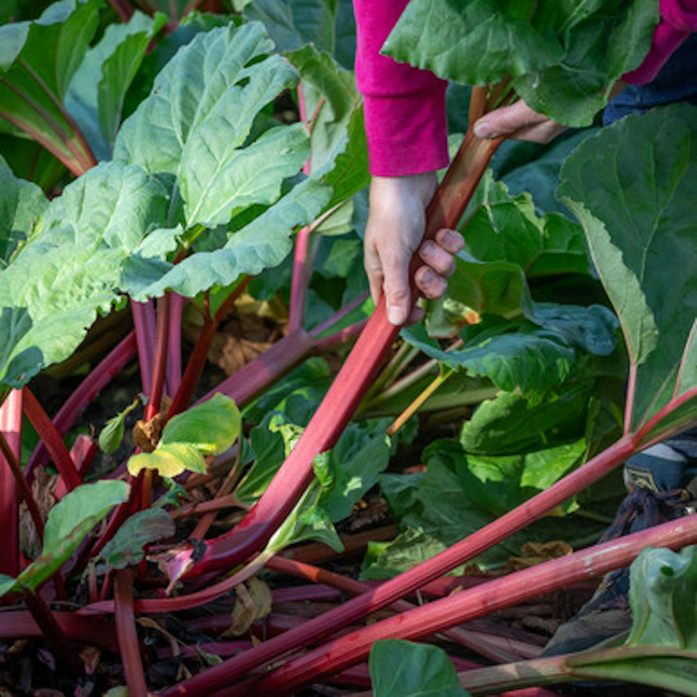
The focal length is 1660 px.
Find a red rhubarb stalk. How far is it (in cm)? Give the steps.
Pixel: (346, 382)
Opposite edges: (227, 566), (492, 141)
Size in the image = √((492 - 227)² + (566 - 141)²) = 501 px
Actual size ≈ 53.0 cm
Depth = focal length · actual size / size in the image = 1660 · 53.0 / 501 = 175.6 cm
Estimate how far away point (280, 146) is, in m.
1.806
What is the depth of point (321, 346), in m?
2.160
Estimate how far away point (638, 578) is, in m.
1.511
